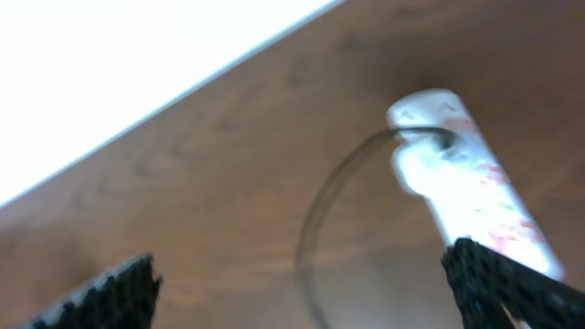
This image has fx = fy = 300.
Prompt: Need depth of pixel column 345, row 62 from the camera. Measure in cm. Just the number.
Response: 40.0

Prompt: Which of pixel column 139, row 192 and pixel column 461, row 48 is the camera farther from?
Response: pixel column 139, row 192

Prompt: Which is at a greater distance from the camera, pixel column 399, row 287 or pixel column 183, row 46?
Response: pixel column 183, row 46

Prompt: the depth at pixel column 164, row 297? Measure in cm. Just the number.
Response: 44.4

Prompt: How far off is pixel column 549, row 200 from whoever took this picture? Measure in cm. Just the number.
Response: 26.9

